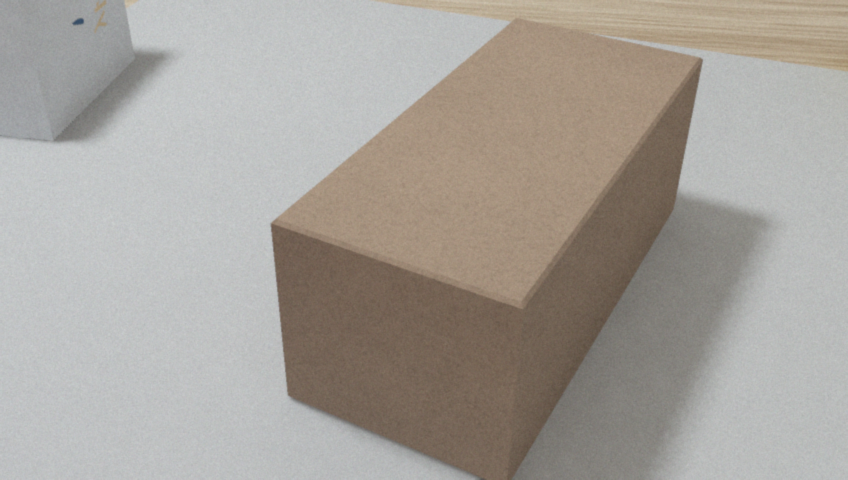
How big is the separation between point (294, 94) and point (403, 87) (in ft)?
0.126

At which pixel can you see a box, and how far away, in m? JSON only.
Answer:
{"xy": [483, 242], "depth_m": 0.180}

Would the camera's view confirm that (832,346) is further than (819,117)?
No

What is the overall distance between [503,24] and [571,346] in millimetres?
209

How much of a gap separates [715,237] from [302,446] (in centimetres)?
13.2

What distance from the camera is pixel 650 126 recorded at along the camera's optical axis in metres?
0.218

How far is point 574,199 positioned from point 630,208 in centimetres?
3.4

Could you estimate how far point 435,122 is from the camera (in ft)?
0.716

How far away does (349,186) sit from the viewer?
19.6cm

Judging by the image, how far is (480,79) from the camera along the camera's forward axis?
0.236 metres

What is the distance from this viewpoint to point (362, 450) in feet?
0.662

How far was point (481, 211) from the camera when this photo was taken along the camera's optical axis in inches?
7.44

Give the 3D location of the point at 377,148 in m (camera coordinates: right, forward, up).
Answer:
(-0.010, 0.208, 0.020)

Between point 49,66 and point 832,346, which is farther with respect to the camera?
point 49,66

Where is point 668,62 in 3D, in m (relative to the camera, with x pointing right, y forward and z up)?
(0.063, 0.246, 0.046)

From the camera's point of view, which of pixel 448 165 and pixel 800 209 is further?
pixel 800 209

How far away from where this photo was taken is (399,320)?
0.599ft

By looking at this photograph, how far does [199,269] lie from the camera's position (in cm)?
25.2
